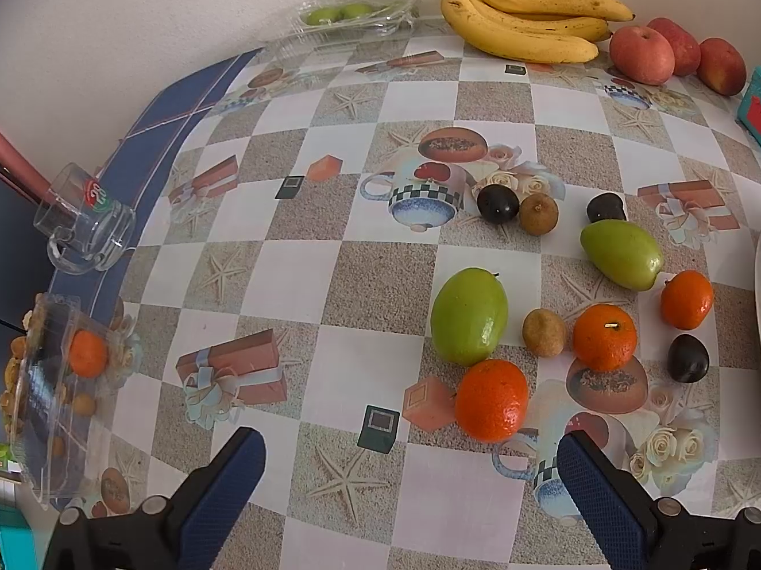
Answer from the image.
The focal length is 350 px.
Input: How wide is the orange seen at [493, 395] where the fingers would close on it, in cm? Roughly is fine.
Output: 3 centimetres
